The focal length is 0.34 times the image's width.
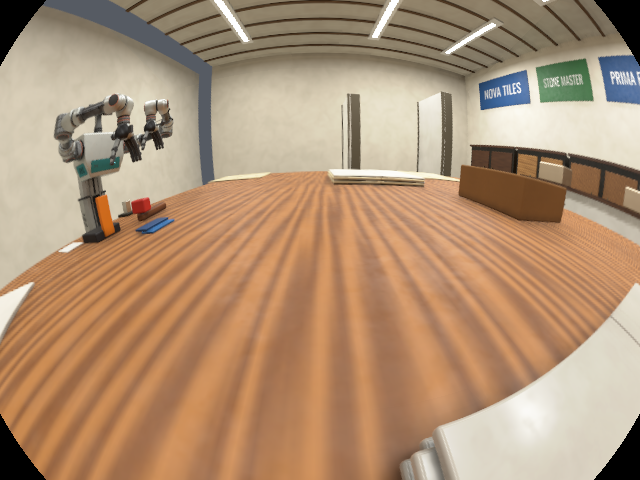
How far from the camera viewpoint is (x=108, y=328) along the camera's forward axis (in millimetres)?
178

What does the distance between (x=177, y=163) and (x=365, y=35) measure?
17.946 feet

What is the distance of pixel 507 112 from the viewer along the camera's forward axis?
3.290m

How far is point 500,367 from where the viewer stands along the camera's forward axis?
0.138 m

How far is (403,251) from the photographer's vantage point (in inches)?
15.71

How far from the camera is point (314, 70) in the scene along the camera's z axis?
15.070ft

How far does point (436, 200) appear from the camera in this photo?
88.7cm

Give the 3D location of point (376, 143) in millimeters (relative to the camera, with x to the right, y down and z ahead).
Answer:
(1516, -2589, 5368)

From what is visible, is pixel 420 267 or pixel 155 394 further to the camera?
pixel 420 267

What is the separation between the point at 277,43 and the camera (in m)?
3.726

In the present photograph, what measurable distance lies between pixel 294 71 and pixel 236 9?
263.0 cm

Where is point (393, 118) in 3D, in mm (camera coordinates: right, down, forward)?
(1993, -3294, 5095)

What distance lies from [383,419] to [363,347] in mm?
79

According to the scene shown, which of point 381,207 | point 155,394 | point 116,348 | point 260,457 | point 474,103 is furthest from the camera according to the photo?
point 474,103

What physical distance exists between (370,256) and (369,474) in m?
0.332

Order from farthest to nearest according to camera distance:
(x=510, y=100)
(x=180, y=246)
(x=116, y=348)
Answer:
(x=510, y=100), (x=180, y=246), (x=116, y=348)

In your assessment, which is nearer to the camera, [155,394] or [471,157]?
[155,394]

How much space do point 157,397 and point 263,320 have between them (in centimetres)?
14.6

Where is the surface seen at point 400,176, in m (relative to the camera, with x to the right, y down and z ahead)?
(0.511, -0.403, 1.289)

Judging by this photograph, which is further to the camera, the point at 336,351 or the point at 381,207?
the point at 381,207

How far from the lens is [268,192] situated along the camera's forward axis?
42.78 inches

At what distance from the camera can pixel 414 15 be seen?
2272 mm

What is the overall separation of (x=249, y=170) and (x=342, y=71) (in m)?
3.734
